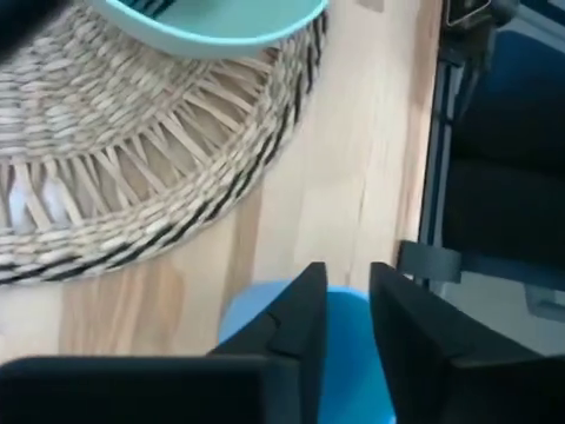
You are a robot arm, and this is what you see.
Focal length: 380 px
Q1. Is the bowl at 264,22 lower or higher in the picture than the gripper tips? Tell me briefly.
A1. In the picture, the bowl at 264,22 appears higher than the gripper tips.

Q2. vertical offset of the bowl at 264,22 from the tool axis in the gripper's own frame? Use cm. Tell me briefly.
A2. It's 8.4 cm up.

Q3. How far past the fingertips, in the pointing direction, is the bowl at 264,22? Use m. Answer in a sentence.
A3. To be level with the bowl at 264,22, the gripper must still advance 0.134 m.

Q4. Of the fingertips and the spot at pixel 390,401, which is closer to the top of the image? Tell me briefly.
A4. The fingertips are closer to the top edge than the spot at pixel 390,401.

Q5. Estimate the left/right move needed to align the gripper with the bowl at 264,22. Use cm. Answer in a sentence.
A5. Laterally, the bowl at 264,22 lies away from the gripper tips by 3.9 cm left.

